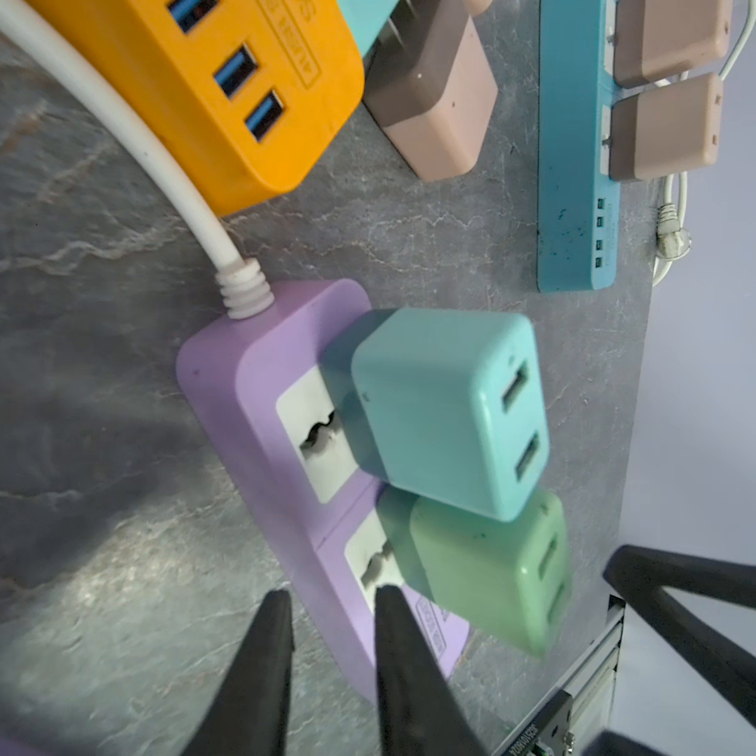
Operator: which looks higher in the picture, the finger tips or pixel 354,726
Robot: The finger tips
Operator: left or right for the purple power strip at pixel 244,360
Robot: Left
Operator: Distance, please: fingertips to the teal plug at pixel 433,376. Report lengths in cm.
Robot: 5.5 centimeters
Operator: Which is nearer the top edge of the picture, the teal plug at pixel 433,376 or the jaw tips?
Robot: The teal plug at pixel 433,376
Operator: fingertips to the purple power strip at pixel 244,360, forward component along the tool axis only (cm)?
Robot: 2.6 centimeters
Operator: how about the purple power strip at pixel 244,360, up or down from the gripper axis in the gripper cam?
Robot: Up
